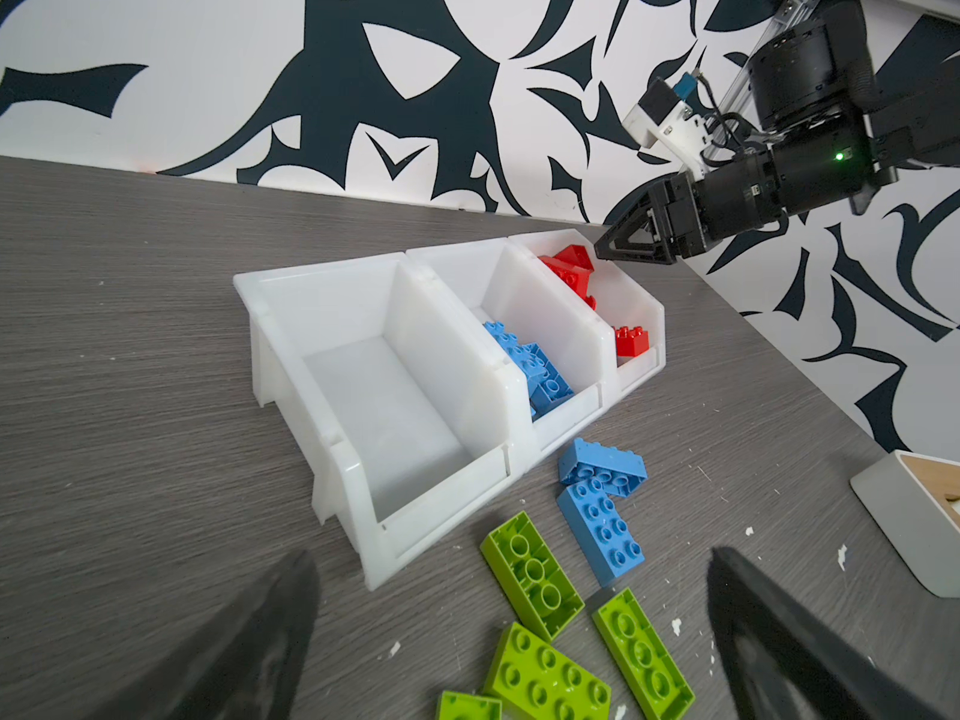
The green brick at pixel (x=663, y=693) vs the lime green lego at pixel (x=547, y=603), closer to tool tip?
The lime green lego.
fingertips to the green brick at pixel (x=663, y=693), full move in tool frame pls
Right by 9.5 centimeters, down by 19.7 centimeters, forward by 6.6 centimeters.
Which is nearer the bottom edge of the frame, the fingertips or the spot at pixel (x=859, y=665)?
The spot at pixel (x=859, y=665).
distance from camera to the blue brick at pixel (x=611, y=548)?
Roughly 28.6 centimeters.
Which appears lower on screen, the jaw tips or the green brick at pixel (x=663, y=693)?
The green brick at pixel (x=663, y=693).
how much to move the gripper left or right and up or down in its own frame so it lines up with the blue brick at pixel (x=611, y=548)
Right by 7.6 centimeters, down by 16.3 centimeters.
